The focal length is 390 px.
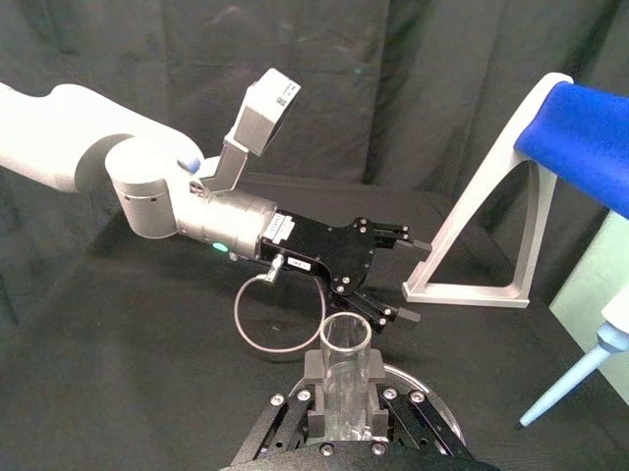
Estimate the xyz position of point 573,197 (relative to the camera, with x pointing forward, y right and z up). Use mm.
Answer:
(769, 520, 78)

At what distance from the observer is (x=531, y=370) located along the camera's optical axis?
419 millimetres

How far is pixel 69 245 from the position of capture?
919 millimetres

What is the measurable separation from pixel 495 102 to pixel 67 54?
0.79 m

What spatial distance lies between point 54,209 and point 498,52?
38.14 inches

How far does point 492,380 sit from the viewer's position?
1.321ft

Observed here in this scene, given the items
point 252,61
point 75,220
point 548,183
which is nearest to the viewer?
point 548,183

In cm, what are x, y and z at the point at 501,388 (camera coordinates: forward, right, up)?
(39.5, 19.3, -15.7)

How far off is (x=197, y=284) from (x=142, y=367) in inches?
4.96

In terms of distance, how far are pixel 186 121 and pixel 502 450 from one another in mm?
715

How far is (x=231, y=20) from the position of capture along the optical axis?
2.142 ft

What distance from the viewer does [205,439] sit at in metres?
0.30

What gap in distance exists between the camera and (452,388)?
389mm

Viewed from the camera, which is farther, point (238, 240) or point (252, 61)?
point (252, 61)

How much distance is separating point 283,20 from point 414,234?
0.42 m

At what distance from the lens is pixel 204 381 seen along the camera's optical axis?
34.8 cm

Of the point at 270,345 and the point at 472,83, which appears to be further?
the point at 472,83

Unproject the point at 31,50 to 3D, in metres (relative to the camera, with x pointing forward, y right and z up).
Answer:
(0.702, -0.516, 0.341)

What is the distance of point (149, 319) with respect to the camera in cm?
40.3

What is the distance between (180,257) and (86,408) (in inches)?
8.67

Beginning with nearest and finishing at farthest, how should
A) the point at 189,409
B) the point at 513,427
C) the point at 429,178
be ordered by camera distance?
the point at 189,409 < the point at 513,427 < the point at 429,178

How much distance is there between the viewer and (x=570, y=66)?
66.8 centimetres

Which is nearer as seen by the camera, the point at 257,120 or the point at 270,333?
the point at 257,120
